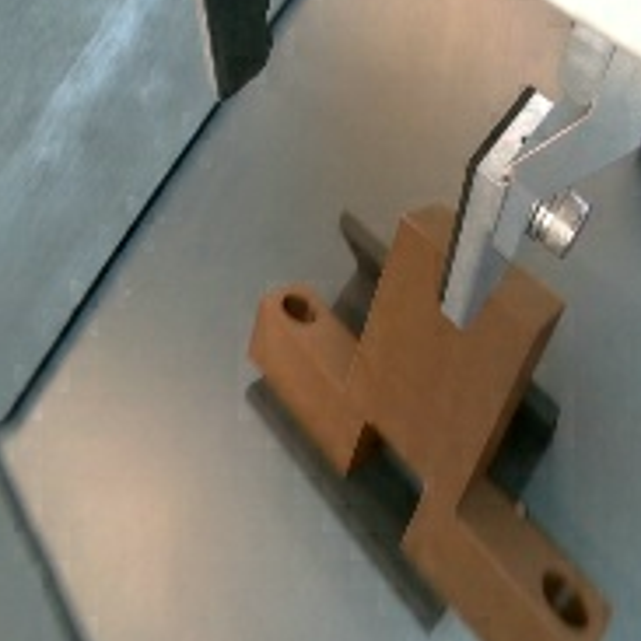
**what is distance of the point at (260, 404) to the camera
Answer in a sentence.**
Its depth is about 27.6 cm.

**what is distance of the point at (341, 180) to the camera
Answer in a sentence.**
Its depth is about 33.4 cm.

**what is distance of the point at (341, 1) to the camera
Answer in a sentence.**
Its depth is about 36.7 cm.

**what is distance of the point at (152, 92) to the camera
Answer in a sentence.**
Its depth is about 36.1 cm.

